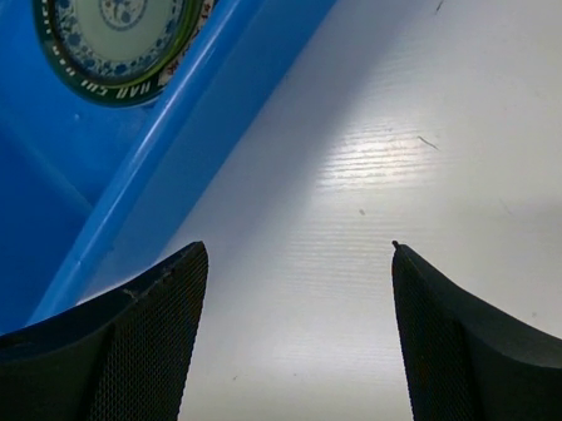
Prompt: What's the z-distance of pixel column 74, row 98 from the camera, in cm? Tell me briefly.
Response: Maybe 48.2 centimeters.

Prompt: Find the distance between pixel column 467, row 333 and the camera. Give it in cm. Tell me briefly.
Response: I'd say 8.1 centimeters.

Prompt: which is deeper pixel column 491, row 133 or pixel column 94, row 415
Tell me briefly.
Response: Probably pixel column 491, row 133.

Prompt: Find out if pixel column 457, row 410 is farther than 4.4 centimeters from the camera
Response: Yes

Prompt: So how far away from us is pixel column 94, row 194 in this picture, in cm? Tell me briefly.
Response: It's about 48.2 centimeters away.

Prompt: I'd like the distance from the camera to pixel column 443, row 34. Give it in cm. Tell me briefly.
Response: Depth: 33.4 centimeters.

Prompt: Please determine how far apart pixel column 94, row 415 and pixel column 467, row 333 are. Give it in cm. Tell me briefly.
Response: It comes to 6.1 centimeters.

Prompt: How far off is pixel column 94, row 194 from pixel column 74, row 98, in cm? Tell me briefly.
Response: It's about 9.5 centimeters.

